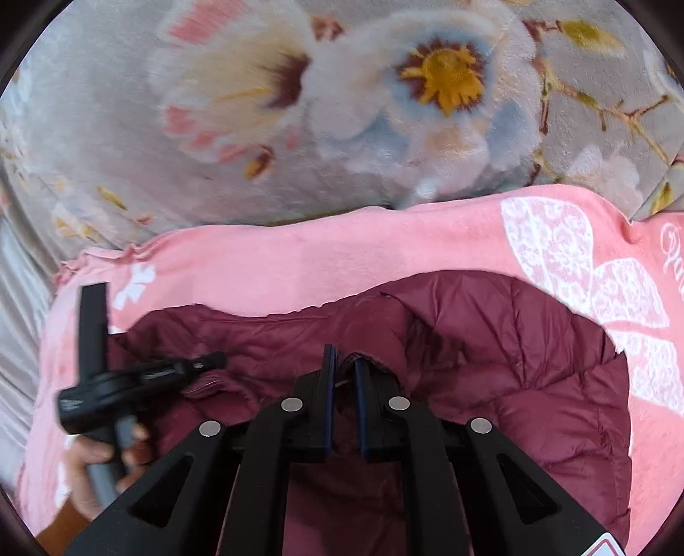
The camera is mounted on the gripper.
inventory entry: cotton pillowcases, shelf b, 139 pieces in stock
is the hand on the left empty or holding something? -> holding something
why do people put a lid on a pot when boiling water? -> a lid traps the heat so the water boils faster.
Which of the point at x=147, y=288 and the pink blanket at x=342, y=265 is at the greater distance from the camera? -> point at x=147, y=288
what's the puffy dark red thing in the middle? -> it looks like a maroon padded jacket.
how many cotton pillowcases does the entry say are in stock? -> the entry lists 139 pieces in stock.
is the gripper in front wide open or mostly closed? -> mostly closed
